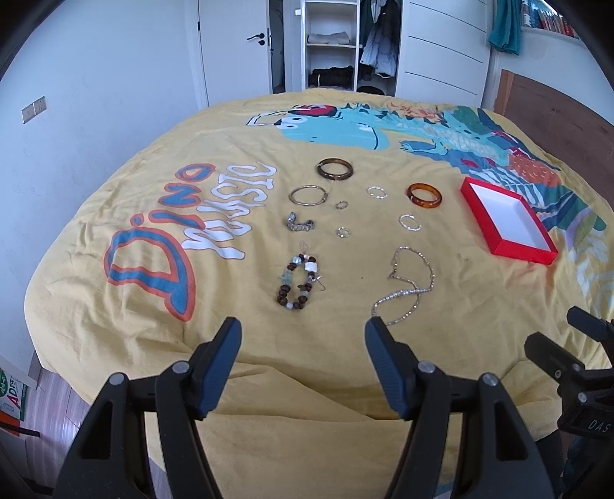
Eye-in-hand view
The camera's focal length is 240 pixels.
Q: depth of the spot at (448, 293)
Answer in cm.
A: 27.2 cm
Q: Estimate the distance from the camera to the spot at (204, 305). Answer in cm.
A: 25.6 cm
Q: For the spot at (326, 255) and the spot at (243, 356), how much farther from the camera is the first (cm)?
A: 9.8 cm
